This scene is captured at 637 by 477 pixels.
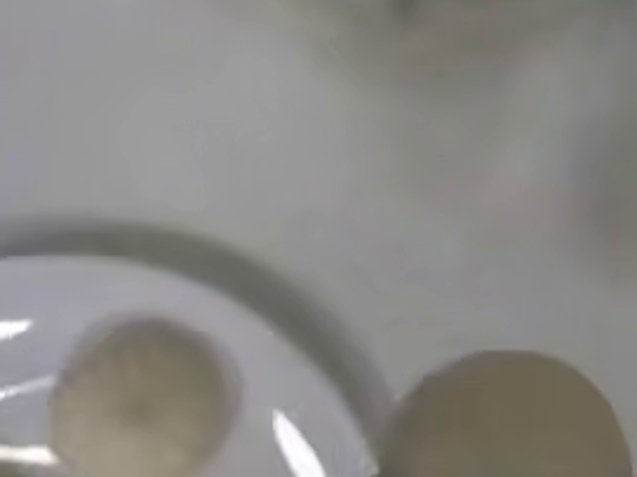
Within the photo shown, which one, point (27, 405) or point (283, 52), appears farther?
point (283, 52)

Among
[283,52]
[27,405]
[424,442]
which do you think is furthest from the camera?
[283,52]

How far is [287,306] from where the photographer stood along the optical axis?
1.498 ft

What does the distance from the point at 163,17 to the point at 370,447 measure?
271 mm

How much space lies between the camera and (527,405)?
0.211 meters

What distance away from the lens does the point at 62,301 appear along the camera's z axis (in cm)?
42.9

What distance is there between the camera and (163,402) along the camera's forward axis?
0.435m

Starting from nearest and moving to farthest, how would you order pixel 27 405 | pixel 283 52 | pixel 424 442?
pixel 424 442, pixel 27 405, pixel 283 52

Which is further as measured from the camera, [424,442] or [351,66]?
[351,66]

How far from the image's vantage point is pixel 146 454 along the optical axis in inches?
17.08

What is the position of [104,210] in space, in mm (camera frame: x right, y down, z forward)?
(-113, -14, 453)

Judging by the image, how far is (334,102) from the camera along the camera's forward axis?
0.472 metres

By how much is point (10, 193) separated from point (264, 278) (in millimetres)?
138

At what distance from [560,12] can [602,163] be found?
10.1cm

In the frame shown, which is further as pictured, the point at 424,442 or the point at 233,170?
the point at 233,170

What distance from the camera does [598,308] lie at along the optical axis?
1.563ft

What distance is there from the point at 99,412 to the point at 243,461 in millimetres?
80

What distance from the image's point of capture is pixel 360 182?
469 mm

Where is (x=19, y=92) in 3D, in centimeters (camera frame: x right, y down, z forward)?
(-15.4, -7.5, 45.6)

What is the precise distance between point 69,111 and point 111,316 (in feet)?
0.375

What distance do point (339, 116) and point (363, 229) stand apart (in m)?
0.068

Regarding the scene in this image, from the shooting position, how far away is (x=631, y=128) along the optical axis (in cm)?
49.1

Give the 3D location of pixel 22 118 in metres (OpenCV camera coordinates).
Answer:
(-0.153, -0.062, 0.454)
